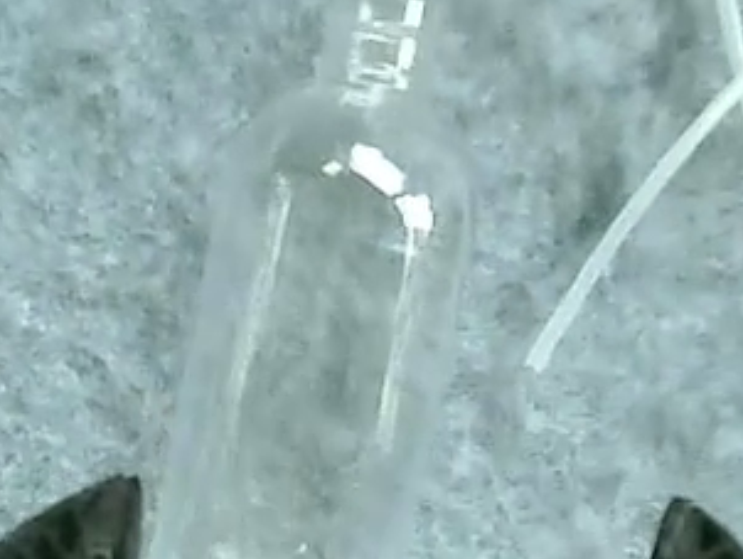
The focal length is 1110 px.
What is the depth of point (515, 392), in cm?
20.2
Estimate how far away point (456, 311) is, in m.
0.199
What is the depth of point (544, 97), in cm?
19.3
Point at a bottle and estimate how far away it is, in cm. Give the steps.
Location: (306, 405)
Edges: (196, 318), (445, 365)
Size in the image = sqrt((445 - 196)^2 + (365 - 318)^2) = 253 px
Physical size ≈ 4.6 cm
Distance from the camera = focal length * physical size / size in the image = 1110 * 4.6 / 253 = 20.2 cm
